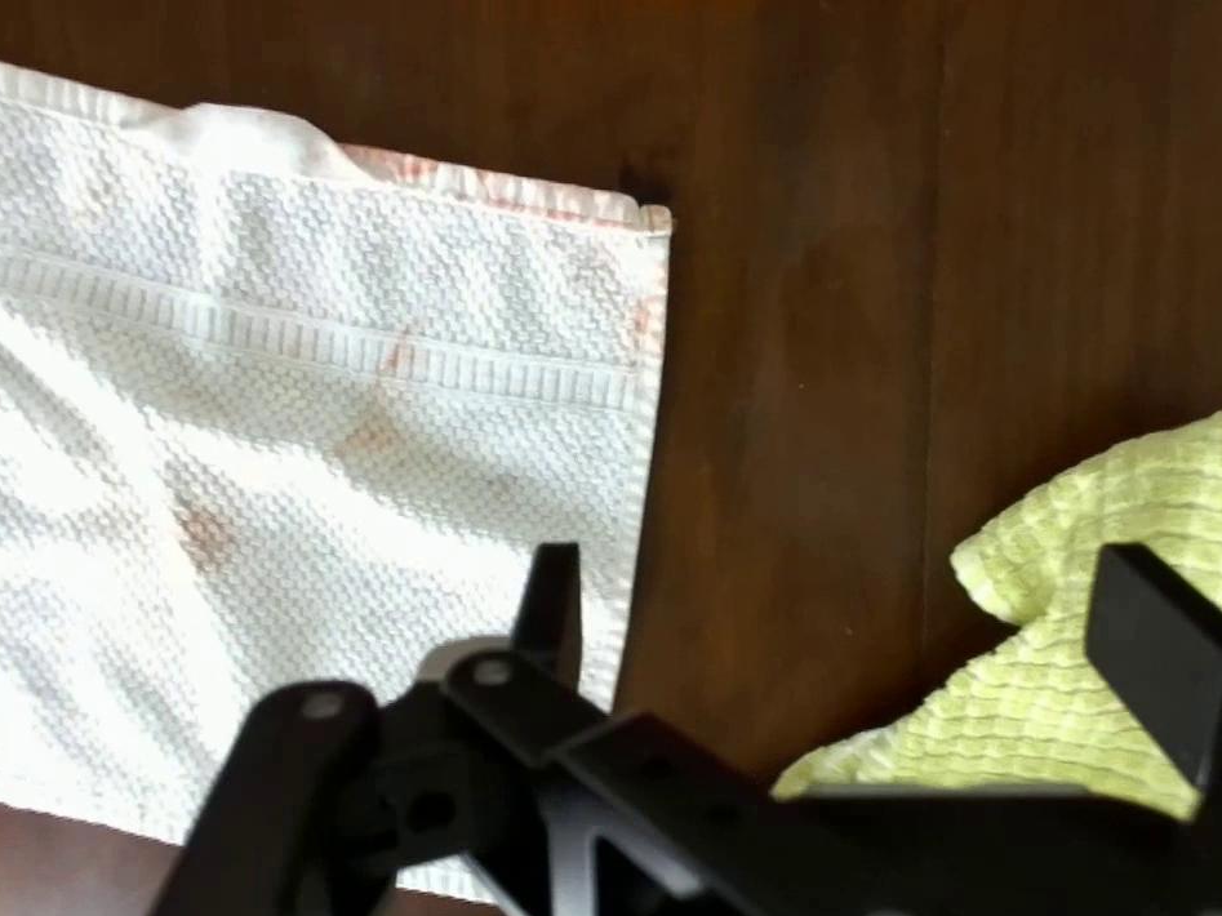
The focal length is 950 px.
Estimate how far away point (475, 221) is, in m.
0.322
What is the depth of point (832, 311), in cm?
32.4
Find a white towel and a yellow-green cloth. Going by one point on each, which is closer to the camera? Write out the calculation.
White towel: at (254, 426), depth ≈ 33.6 cm
Yellow-green cloth: at (1048, 703), depth ≈ 28.2 cm
Compare the depths: 28.2 < 33.6
Closer: yellow-green cloth
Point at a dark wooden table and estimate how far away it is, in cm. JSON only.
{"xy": [783, 336], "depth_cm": 32.6}
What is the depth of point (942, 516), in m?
0.334
